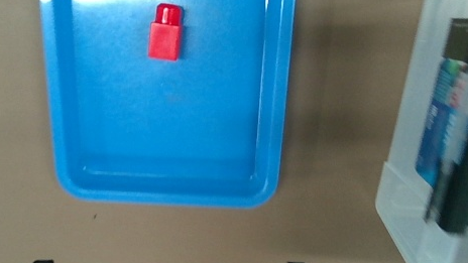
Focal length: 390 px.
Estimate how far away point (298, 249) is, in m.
0.518
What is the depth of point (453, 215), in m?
0.303
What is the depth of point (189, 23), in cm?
43.5
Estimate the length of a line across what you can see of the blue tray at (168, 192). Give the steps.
Actual span ≈ 26.4 cm
Edges: (44, 45), (290, 50)
Span in pixels = √((290 − 44)² + (50 − 45)²) = 246 px
